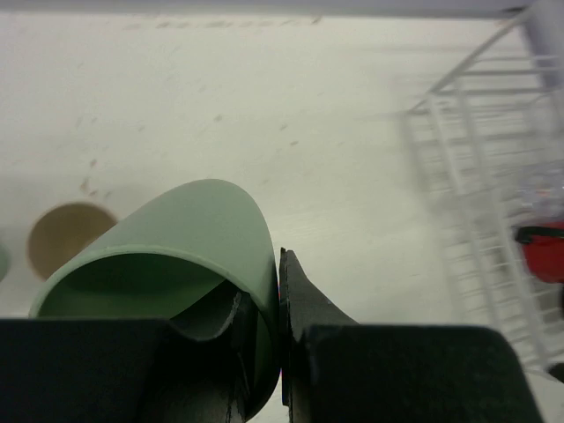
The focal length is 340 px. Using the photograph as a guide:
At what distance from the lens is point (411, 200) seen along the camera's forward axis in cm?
51.8

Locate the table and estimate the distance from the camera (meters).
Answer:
(265, 106), 0.483 meters

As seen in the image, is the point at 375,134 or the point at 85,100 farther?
the point at 375,134

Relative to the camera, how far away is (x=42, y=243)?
0.983ft

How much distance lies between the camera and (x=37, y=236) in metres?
0.29

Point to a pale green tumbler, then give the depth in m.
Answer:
[177, 239], 0.102 m

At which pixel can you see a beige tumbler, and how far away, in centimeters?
[66, 239], 33.4 centimeters

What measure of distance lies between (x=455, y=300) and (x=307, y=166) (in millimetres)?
295

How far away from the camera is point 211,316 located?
85mm

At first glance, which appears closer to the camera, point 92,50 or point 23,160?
point 23,160

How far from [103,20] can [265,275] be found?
48.4 centimetres

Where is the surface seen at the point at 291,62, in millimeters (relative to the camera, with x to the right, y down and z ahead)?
(5, -226, 509)

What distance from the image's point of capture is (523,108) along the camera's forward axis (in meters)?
0.63

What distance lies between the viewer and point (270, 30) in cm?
51.0

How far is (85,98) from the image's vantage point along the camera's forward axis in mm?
417

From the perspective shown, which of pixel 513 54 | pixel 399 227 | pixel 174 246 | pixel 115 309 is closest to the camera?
pixel 174 246

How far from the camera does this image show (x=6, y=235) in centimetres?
36.6

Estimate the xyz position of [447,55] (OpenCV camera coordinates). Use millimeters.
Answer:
(281, -281, 599)

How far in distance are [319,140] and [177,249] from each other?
16.67 inches

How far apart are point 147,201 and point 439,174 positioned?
1.417 feet
